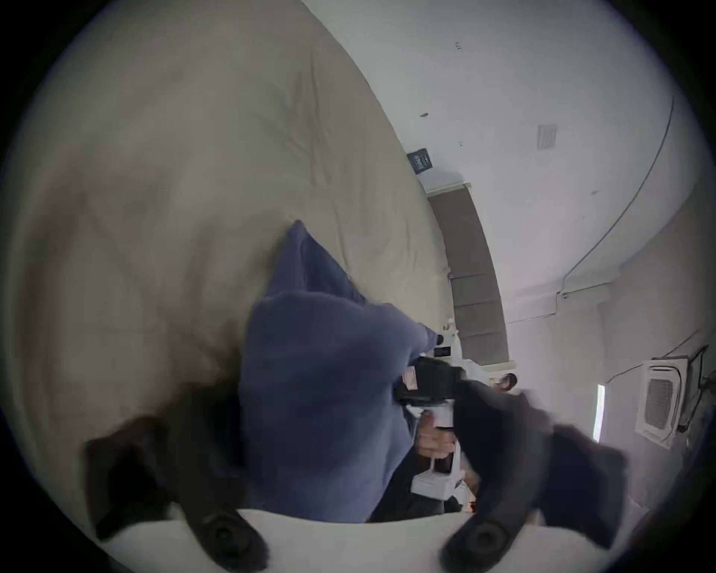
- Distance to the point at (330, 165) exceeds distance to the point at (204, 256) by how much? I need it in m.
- Relative to the camera, the point at (330, 165) is deeper than the point at (204, 256) by 0.114 m.
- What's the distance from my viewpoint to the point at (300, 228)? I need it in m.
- The distance between the camera and the point at (300, 228) comes out to 0.127 m.
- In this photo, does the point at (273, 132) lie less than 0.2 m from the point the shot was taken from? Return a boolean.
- true
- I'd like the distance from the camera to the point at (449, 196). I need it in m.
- The distance from the camera to the point at (449, 196) is 1.256 m.
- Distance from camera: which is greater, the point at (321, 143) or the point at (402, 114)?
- Measured from the camera, the farther of the point at (321, 143) and the point at (402, 114) is the point at (402, 114).
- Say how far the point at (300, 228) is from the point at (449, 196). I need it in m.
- The vector from the point at (300, 228) to the point at (449, 196) has a length of 1.424 m.
